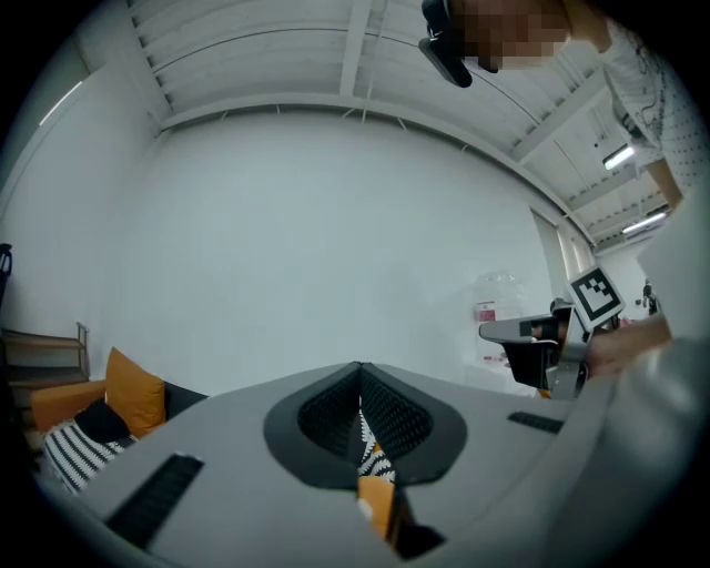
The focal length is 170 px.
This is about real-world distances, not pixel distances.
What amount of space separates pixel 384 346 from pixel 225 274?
0.836 meters

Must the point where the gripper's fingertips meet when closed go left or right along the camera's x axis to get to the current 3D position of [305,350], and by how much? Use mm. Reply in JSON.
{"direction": "left", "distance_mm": 235}

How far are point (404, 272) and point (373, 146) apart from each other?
3.171 ft

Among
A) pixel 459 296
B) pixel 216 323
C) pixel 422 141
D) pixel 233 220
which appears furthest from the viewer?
pixel 422 141

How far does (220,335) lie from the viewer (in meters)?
0.631

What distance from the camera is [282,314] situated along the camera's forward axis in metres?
0.706

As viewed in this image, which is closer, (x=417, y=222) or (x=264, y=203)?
(x=264, y=203)

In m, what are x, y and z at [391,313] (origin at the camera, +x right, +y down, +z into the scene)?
(0.161, 0.142, 0.793)

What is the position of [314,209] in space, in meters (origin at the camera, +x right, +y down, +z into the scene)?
(-0.229, -0.400, 0.840)

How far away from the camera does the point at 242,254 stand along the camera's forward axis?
0.725 metres

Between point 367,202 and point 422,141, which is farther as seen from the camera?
point 422,141

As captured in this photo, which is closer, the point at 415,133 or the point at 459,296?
the point at 459,296

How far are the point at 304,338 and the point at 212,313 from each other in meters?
0.466

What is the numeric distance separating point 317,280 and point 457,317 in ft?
2.550

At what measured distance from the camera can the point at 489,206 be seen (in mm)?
1129

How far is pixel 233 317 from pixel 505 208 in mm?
2192

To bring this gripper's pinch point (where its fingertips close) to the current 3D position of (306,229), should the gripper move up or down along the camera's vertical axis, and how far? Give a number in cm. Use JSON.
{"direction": "up", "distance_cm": 33.2}

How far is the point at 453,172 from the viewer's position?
112.8 centimetres

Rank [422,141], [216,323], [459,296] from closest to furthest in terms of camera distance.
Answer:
1. [216,323]
2. [459,296]
3. [422,141]

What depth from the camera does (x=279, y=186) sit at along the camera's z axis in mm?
833

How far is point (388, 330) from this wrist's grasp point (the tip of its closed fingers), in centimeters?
69.9

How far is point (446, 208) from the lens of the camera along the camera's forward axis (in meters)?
1.011

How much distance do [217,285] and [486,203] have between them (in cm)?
193.4

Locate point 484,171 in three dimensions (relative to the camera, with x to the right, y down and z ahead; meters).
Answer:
(1.264, -1.127, 1.255)

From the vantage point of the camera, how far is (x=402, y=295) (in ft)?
2.696

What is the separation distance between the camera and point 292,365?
668 millimetres

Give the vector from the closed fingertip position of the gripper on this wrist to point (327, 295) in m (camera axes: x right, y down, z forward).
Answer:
(-0.143, 0.000, 0.650)
